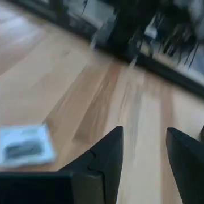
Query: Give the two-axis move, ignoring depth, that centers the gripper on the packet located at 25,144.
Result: Translate 4.8 in to the left and 2.3 in down.
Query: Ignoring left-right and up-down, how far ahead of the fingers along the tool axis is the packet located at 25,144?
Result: About 3.0 in along the axis.
